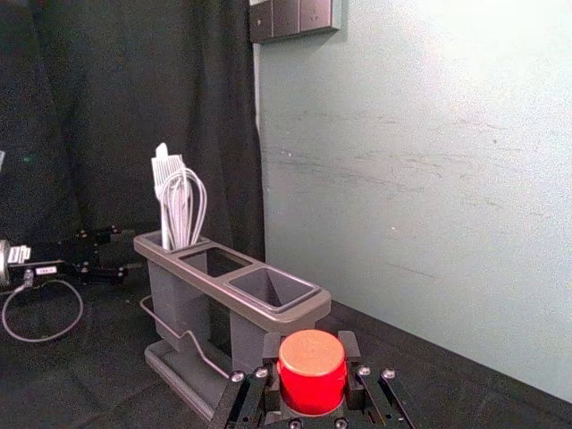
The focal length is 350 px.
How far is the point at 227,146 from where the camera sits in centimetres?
98.5

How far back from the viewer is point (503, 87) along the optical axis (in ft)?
1.961

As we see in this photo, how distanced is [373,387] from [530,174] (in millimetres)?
630

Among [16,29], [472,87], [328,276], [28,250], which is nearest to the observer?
[28,250]

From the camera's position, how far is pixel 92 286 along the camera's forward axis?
606 millimetres

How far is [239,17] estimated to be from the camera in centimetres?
88.4

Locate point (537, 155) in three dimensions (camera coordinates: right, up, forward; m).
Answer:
(0.424, 0.102, 0.587)

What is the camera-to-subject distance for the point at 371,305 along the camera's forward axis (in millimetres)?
887

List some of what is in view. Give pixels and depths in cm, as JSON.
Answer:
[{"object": "bottle", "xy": [312, 370], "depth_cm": 12.2}]

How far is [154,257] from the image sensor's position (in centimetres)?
35.5

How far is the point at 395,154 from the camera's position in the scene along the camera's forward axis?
0.759m

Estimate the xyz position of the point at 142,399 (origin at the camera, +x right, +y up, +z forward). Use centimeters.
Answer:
(-15.4, -19.8, 37.5)

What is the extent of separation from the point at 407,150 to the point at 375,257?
0.869 ft

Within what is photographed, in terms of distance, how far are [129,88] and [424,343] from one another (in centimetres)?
82.2

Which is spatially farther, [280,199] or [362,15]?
[280,199]

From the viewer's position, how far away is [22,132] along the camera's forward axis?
2.428 ft

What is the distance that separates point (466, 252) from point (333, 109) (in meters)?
0.433

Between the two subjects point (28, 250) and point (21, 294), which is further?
point (21, 294)
